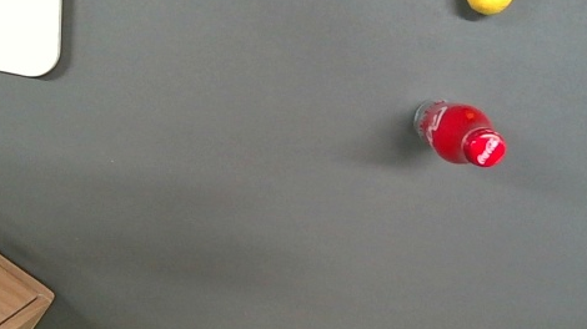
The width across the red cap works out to 3 cm.
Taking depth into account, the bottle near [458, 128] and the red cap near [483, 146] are 4 cm apart.
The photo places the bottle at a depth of 38 cm.
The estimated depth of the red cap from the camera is 35 cm.
